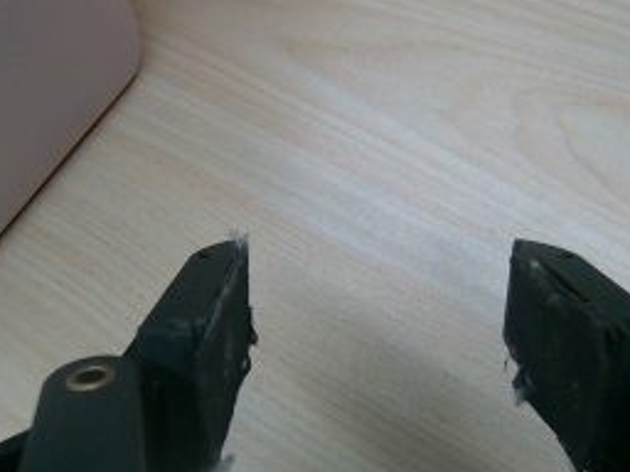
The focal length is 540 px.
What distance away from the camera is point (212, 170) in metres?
0.16

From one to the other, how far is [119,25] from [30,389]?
0.11 meters

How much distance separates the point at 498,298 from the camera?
0.449 ft

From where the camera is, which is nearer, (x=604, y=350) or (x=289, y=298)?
(x=604, y=350)

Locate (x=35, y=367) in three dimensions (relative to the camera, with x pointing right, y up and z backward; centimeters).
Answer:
(-7.3, -3.5, -14.2)

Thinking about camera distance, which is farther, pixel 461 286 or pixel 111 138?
pixel 111 138

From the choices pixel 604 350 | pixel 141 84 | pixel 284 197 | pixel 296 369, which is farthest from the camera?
pixel 141 84

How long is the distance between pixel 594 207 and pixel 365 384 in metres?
0.08

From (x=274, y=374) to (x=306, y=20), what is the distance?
11.8 cm

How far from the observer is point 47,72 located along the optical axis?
14.6cm

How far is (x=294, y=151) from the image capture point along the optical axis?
0.529 ft

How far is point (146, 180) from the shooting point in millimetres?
162

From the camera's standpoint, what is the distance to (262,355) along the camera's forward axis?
0.450 ft

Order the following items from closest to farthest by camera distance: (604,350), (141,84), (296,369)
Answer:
1. (604,350)
2. (296,369)
3. (141,84)

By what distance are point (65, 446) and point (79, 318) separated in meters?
0.10

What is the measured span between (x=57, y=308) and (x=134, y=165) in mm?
47

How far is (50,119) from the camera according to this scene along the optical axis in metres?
0.15

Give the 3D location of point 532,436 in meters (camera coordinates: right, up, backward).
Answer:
(0.051, -0.047, -0.123)

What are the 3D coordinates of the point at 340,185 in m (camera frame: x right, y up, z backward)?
(0.008, 0.015, -0.155)

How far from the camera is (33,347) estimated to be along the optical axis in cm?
14.4

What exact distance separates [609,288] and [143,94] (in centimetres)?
15.0

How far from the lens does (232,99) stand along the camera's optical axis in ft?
0.56

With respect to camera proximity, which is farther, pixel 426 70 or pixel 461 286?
pixel 426 70
